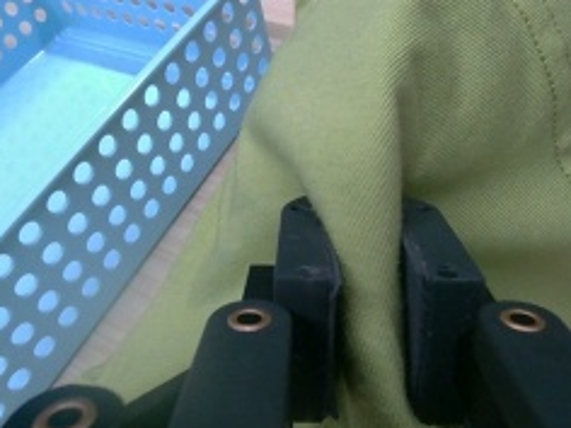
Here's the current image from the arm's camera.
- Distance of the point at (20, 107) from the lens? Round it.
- Approximately 36 centimetres.
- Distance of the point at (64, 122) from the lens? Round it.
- Approximately 34 centimetres.
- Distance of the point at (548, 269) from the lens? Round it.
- Approximately 13 centimetres.
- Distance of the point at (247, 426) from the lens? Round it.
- Approximately 5 centimetres.
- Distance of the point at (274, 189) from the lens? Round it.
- Approximately 11 centimetres.
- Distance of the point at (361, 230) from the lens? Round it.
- Approximately 9 centimetres.
